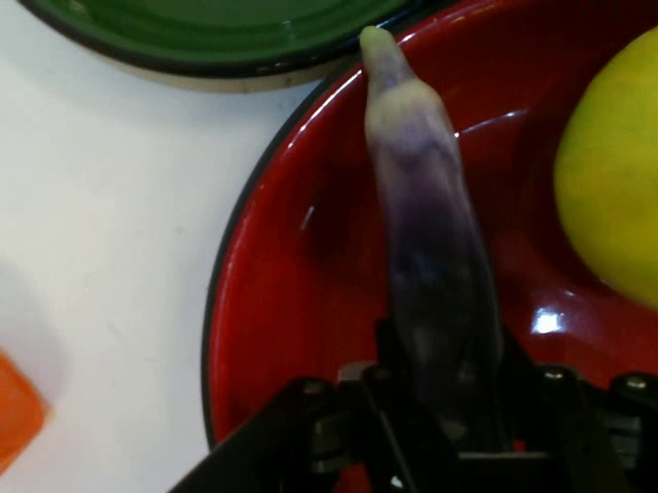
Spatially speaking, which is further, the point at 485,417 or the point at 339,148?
the point at 339,148

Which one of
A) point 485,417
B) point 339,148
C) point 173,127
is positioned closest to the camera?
point 485,417

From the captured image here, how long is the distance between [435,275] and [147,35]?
0.129m

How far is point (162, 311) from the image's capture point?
0.236 meters

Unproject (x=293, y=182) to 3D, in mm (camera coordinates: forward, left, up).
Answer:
(199, 12, 20)

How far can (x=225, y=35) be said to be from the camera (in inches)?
8.49

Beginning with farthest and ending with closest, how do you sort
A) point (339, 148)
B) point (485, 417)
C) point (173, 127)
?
point (173, 127), point (339, 148), point (485, 417)

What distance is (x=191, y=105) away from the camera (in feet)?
0.776

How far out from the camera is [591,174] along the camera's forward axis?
0.159m

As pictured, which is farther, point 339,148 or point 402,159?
point 339,148

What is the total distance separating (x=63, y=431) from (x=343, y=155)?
0.496 ft

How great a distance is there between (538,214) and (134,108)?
154mm

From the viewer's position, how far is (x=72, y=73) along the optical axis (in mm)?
244

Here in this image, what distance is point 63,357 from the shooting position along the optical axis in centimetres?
24.1

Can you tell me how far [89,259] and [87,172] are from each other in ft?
0.111

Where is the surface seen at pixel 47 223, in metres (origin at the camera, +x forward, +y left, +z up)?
(0.244, 0.109, 0.009)

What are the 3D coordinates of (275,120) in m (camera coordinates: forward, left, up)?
(0.232, 0.020, 0.047)

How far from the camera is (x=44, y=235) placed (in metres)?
0.244

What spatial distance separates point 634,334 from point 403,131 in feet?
0.376

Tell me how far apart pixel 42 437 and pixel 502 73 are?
0.704ft

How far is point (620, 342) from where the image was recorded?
0.211 metres

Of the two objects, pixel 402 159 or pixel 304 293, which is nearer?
pixel 402 159

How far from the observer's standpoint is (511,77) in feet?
0.668
